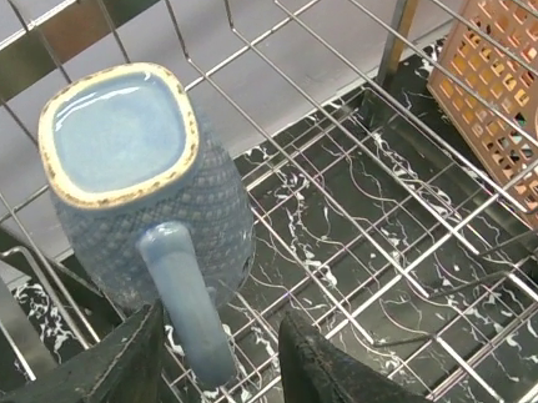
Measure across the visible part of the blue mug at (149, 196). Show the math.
True size ≈ 9.5 cm
Opposite edges: (93, 75), (232, 377)
Size in pixels = √((232 - 93)² + (377 - 75)²) = 332 px
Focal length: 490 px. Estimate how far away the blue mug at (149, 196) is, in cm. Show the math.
Depth = focal length · true size / size in pixels = 490 · 9.5 / 332 = 14.0 cm
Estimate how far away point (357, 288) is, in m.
0.538
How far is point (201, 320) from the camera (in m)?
0.133
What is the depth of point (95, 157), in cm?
13.1
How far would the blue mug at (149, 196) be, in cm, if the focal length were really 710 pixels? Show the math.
Depth = focal length · true size / size in pixels = 710 · 9.5 / 332 = 20.3 cm
